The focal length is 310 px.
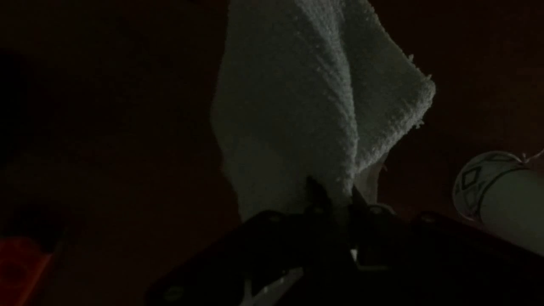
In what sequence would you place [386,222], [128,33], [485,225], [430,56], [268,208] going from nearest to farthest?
[386,222] → [268,208] → [128,33] → [430,56] → [485,225]

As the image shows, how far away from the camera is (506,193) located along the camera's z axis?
0.255 metres

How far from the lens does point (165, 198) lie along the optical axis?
271 millimetres

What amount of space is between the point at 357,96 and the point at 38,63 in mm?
219

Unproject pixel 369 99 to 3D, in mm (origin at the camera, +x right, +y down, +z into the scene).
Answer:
(55, -32, 179)

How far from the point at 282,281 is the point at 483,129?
251 millimetres

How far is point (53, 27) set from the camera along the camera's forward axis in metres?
0.212

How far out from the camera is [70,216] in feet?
0.881

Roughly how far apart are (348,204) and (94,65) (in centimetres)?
20.1

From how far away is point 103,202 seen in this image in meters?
0.267

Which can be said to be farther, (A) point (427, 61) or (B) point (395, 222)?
(A) point (427, 61)

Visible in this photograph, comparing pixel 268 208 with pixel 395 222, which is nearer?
pixel 395 222

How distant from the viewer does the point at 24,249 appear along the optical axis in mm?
257

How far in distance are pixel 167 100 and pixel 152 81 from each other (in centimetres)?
1.7

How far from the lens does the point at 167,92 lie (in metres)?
0.236

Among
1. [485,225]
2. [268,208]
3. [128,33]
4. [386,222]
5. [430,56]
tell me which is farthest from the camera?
[485,225]

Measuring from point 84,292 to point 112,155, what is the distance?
0.495 ft

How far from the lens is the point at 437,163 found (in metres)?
0.288

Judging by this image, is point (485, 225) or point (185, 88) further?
point (485, 225)

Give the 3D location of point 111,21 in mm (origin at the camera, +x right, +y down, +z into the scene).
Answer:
(-111, -91, 214)

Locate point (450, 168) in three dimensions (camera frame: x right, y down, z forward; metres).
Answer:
(0.166, 0.013, 0.291)

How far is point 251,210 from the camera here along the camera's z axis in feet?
0.601

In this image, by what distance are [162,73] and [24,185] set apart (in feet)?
0.491
